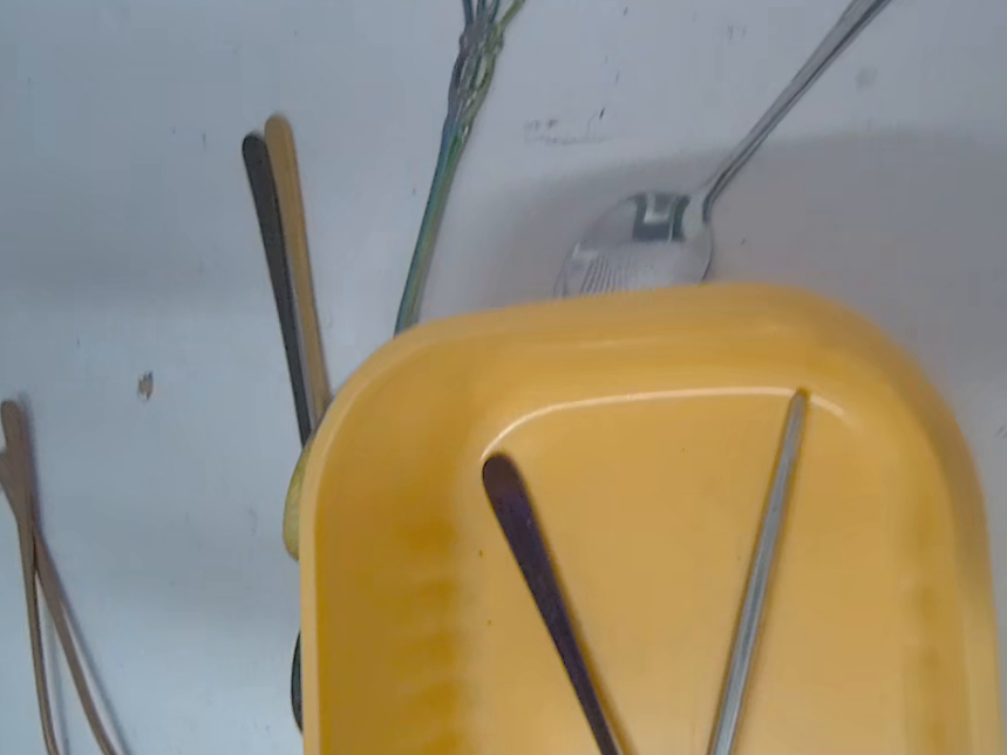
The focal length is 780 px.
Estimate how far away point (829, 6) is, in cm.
22.9
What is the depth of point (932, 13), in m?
0.219
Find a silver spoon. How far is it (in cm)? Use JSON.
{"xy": [749, 619], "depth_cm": 22.4}
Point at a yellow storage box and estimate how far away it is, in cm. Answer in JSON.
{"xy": [392, 594], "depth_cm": 23.0}
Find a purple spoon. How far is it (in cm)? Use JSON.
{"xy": [569, 633], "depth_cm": 24.3}
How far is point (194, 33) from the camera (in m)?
0.320
